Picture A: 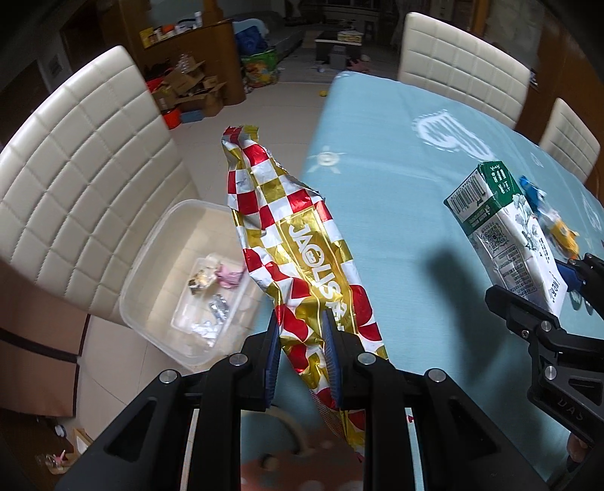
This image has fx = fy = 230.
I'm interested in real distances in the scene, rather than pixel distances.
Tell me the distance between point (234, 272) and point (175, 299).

16.0 cm

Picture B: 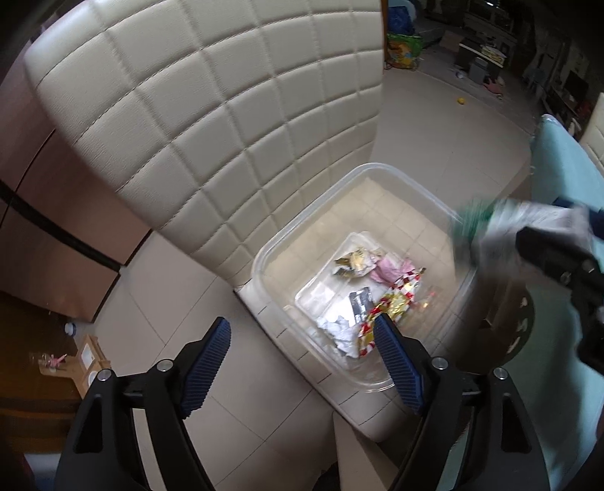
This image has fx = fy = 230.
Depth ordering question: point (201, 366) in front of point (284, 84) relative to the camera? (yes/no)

Yes

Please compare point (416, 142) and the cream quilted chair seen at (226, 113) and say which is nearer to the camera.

The cream quilted chair seen at (226, 113), it seems.

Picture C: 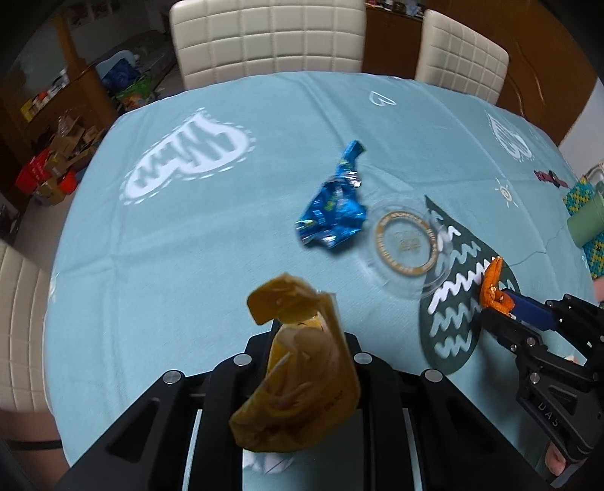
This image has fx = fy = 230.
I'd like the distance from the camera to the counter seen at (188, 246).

The camera is 17.8 cm from the counter seen at (188, 246).

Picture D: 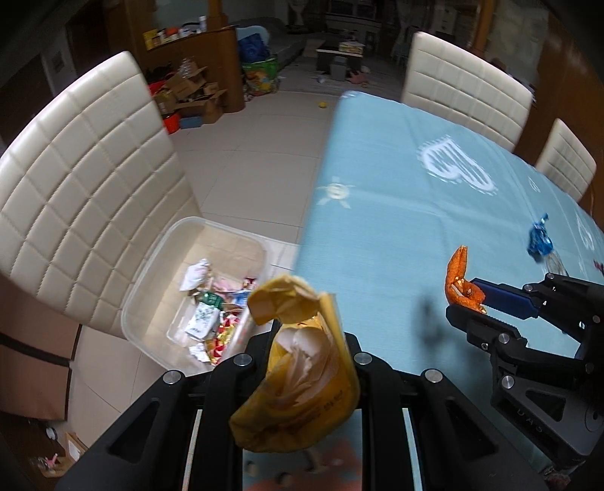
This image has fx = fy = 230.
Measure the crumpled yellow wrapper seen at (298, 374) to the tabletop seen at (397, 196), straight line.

They're about 24.9 cm apart.

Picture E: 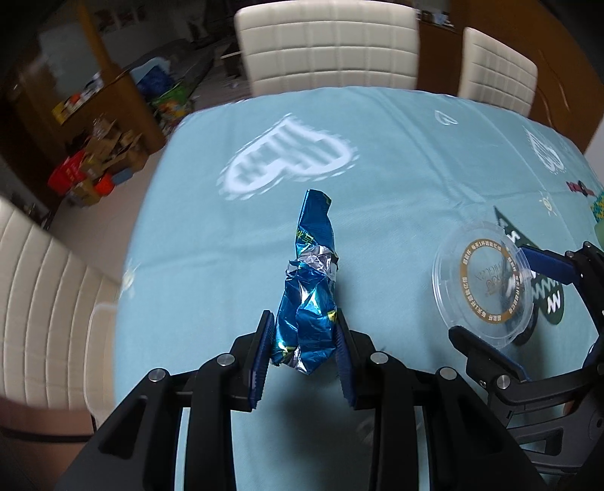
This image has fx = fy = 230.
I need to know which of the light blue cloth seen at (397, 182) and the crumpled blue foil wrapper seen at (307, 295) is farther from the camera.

The light blue cloth, by depth.

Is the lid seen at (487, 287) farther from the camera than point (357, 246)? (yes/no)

No

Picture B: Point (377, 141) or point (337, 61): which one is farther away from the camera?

Point (377, 141), it's more distant.

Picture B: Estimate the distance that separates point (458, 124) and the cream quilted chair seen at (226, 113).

I get 181.5 cm.

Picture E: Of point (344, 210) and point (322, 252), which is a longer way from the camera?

Point (344, 210) sits farther back.

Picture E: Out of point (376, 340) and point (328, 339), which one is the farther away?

I'd go with point (376, 340).

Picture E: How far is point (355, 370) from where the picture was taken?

The depth is 7.1 cm.

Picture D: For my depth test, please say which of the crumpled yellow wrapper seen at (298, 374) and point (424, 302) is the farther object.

Point (424, 302), by depth.

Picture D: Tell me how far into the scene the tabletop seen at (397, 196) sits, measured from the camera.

About 25.8 cm from the camera.

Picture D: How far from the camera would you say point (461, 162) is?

The depth is 31.1 cm.

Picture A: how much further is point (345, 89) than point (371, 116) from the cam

Point (345, 89) is 4.9 cm farther back.

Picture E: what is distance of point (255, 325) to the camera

Point (255, 325) sits about 18.2 cm away.

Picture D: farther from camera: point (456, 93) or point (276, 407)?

Point (456, 93) is more distant.

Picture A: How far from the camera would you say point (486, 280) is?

Its depth is about 17.3 cm.

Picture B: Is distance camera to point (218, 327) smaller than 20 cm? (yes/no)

Yes

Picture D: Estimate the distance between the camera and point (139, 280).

Roughly 34.8 cm.

